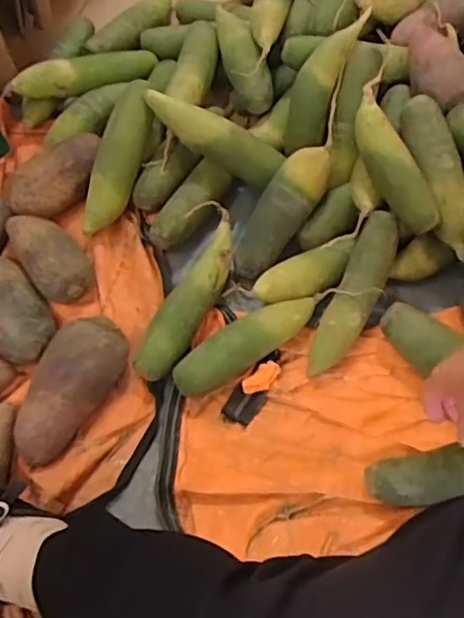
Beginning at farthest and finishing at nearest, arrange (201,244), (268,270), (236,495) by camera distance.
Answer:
1. (201,244)
2. (268,270)
3. (236,495)

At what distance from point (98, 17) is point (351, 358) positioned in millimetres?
788

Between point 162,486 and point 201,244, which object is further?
point 201,244

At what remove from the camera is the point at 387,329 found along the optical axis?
70.7 cm

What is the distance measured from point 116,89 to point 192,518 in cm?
61.4

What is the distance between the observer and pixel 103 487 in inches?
25.94

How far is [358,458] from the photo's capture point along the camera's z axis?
2.199ft

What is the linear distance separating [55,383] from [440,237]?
1.568 ft

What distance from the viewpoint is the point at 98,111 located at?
86.9cm

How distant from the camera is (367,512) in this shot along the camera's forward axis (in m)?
0.631

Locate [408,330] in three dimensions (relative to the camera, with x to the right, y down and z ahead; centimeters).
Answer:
(20.6, 2.5, 69.1)

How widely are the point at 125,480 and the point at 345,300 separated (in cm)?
32.0

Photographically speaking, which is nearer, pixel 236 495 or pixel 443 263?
pixel 236 495

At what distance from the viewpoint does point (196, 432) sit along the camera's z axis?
67.3cm

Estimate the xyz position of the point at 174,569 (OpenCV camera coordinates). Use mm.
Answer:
(-36, 163, 382)

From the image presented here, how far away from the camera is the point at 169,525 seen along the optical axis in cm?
62.5

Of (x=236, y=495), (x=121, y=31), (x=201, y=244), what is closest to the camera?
(x=236, y=495)

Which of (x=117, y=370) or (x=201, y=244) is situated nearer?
(x=117, y=370)

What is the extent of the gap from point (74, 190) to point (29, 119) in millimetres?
191

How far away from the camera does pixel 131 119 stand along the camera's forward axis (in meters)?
0.777

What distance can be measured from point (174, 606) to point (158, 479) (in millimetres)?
304

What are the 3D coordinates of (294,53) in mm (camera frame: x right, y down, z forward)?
(88, -363, 834)

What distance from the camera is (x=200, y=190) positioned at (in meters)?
0.791
